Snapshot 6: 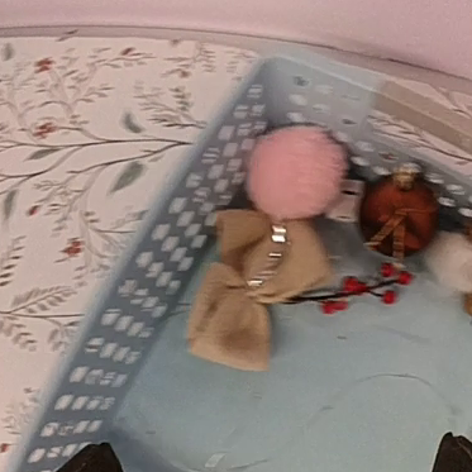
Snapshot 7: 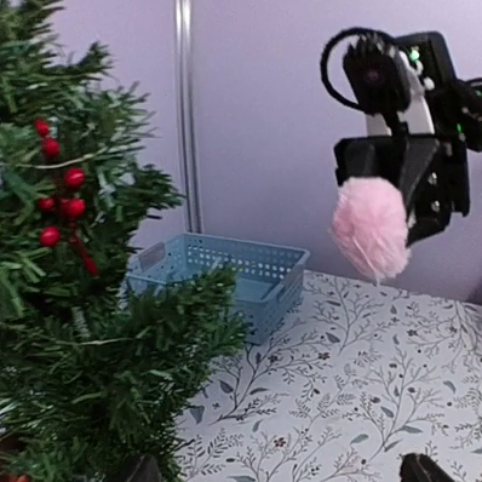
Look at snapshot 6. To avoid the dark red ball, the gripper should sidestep left.
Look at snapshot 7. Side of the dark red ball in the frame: left.
